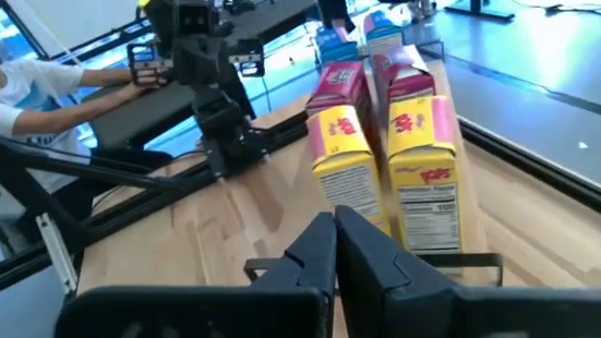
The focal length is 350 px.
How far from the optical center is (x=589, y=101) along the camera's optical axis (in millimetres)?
1891

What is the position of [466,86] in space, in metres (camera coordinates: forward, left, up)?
(2.368, -1.118, 0.557)

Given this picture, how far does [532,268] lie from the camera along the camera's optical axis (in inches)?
16.33

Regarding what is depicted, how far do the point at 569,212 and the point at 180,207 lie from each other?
651 mm

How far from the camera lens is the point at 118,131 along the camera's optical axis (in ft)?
3.183

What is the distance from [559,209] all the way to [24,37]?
11.776ft

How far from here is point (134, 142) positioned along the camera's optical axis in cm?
95.8

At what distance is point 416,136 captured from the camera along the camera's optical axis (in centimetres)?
22.1

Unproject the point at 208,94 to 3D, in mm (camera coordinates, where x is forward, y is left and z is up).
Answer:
(696, 181, 148)

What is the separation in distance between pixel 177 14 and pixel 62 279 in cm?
50.5

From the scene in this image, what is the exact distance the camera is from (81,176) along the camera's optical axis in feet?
2.074

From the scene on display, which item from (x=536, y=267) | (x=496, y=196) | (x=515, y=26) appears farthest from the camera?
(x=515, y=26)

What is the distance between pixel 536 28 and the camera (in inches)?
106.06

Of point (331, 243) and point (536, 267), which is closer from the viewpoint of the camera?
point (331, 243)

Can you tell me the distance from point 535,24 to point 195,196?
3129mm

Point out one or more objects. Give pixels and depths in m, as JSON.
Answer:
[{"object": "yellow boxes", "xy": [397, 170], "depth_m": 0.221}, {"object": "person", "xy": [10, 83], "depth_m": 1.222}]

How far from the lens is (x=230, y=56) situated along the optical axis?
0.504 meters

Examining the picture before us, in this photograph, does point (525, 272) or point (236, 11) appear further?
point (236, 11)
